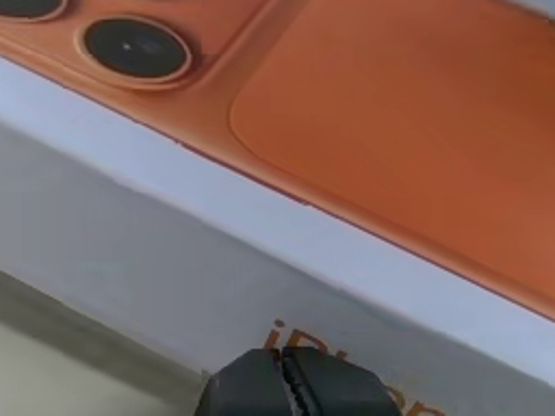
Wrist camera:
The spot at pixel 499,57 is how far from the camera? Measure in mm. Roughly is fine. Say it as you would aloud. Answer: One hundred thirty-nine millimetres.
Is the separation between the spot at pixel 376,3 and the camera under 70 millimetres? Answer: No.
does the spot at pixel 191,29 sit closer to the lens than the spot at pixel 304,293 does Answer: No.
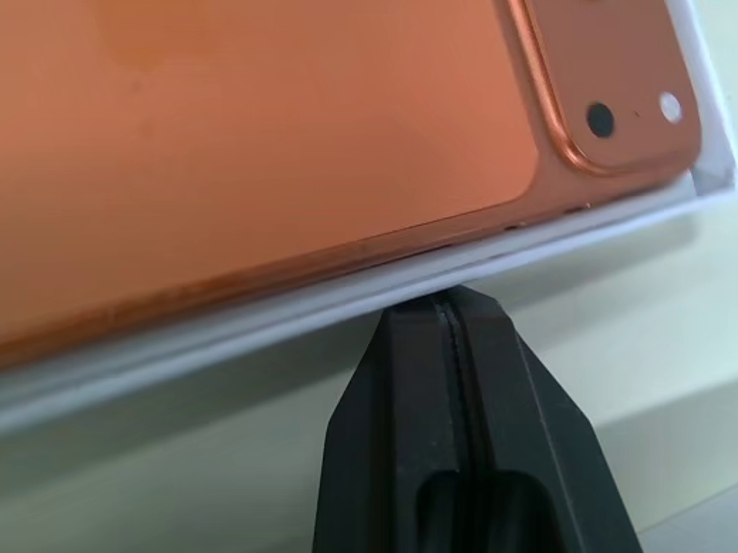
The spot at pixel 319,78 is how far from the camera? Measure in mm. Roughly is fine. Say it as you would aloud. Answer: Seventy-nine millimetres.
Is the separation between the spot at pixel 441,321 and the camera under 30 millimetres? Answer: No.
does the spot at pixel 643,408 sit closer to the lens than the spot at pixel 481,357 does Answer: No.
